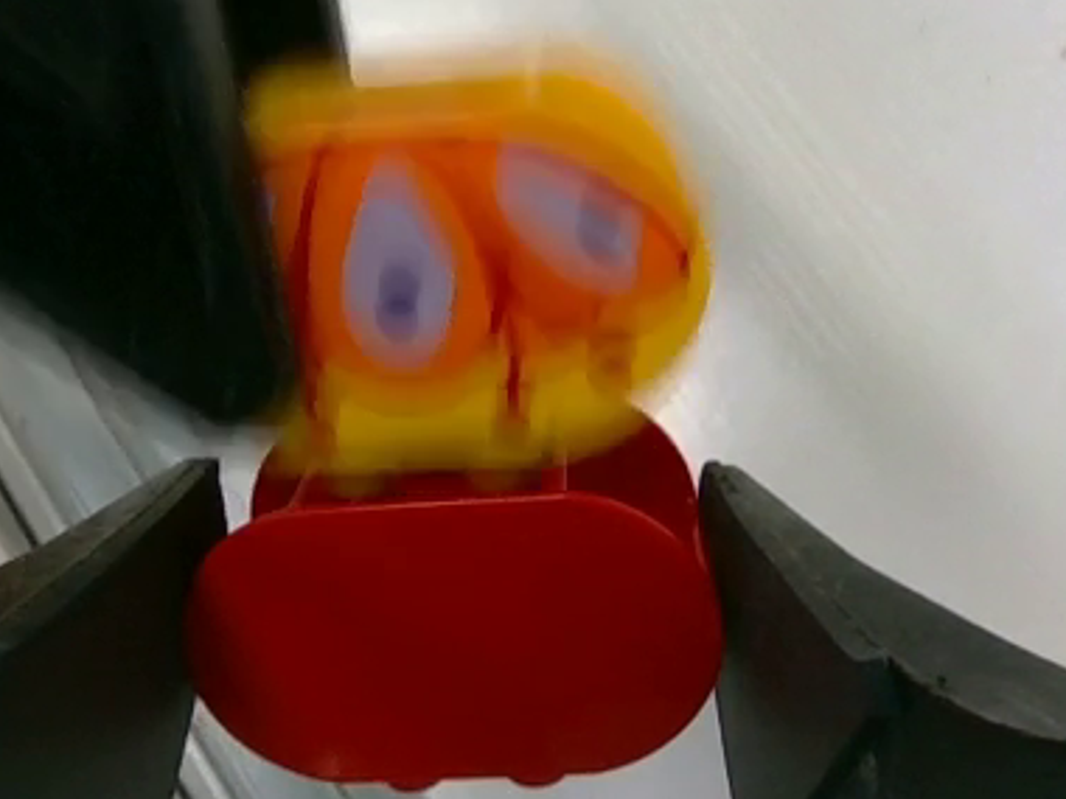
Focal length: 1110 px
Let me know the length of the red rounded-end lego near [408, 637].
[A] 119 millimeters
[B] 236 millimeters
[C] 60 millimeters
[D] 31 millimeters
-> [C] 60 millimeters
